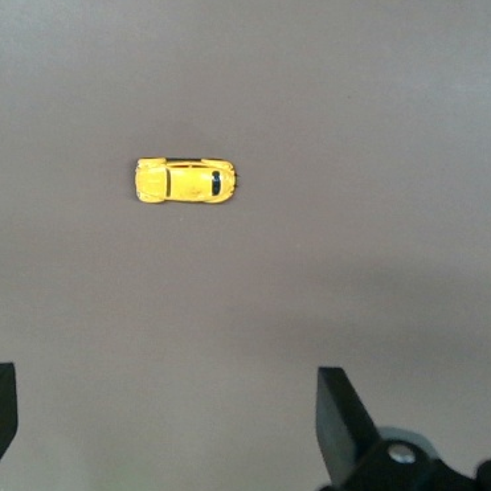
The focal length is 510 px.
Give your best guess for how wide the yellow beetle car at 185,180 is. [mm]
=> About 44 millimetres.
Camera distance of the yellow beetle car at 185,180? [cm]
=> About 52.8 centimetres.
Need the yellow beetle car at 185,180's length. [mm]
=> About 106 millimetres.
